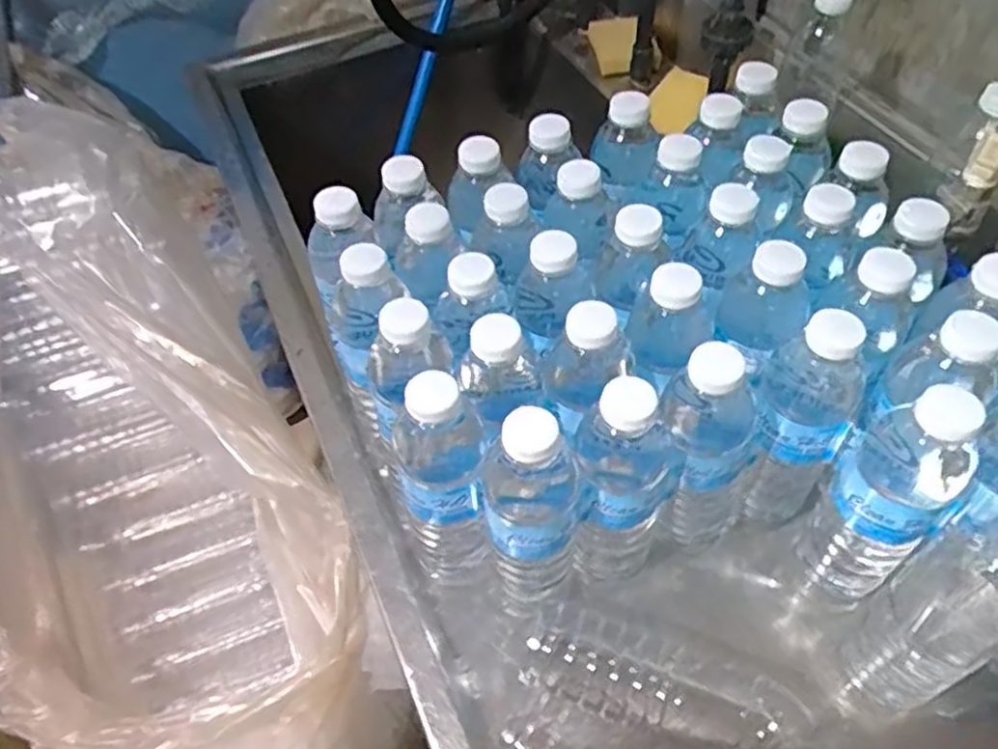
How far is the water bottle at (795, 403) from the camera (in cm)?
49.7
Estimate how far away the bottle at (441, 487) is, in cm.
49.5
